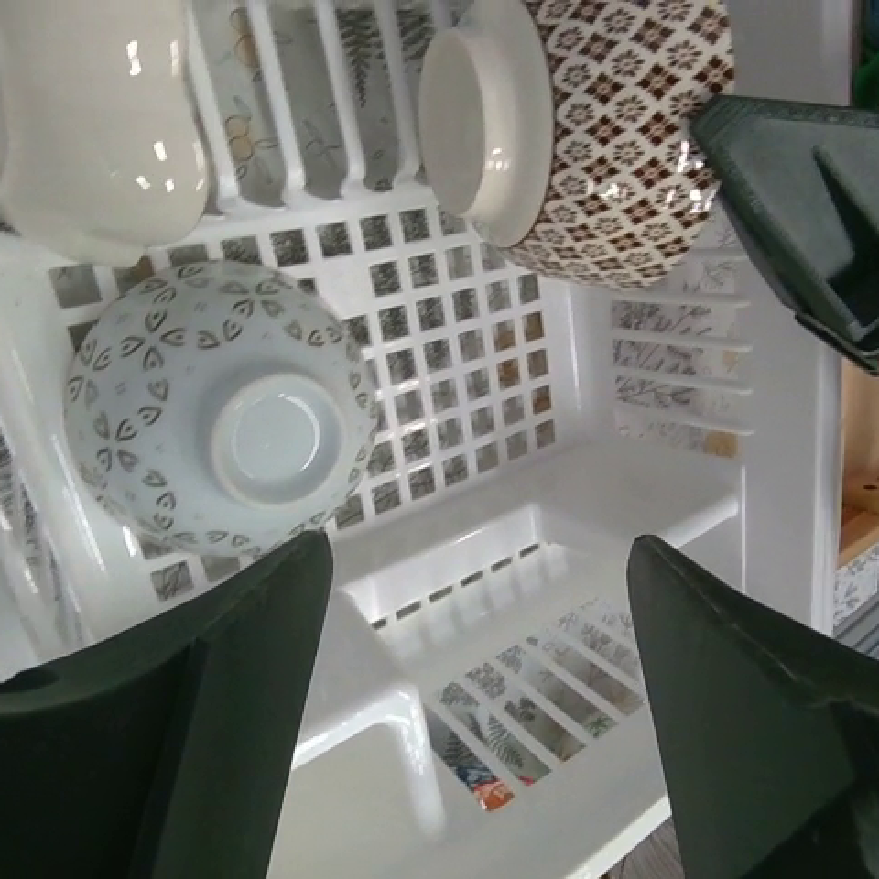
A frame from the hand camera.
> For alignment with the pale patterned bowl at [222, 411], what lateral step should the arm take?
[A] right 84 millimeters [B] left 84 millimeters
[B]
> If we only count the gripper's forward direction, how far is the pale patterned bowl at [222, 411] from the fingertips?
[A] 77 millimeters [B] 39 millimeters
[A]
